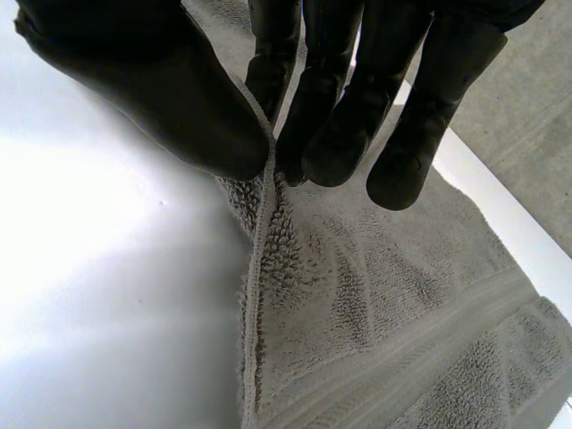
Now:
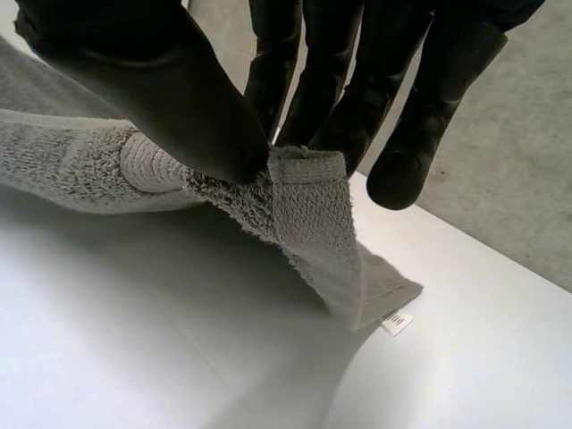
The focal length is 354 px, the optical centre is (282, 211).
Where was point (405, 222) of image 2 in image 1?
[564, 285]
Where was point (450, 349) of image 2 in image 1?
out of view
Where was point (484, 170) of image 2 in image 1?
out of view
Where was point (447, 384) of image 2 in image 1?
out of view
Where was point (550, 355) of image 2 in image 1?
out of view
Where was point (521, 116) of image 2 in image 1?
out of view
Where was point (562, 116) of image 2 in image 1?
out of view
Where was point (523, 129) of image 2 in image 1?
out of view
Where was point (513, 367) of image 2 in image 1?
out of view
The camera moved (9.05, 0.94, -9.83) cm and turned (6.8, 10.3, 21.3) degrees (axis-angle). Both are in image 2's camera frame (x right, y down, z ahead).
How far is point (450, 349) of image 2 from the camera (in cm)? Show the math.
Match in image 1: out of view, so can't triangulate
Depth ≈ 37.5 cm
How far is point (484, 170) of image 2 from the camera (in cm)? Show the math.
Match in image 1: out of view, so can't triangulate
Depth ≈ 60.1 cm
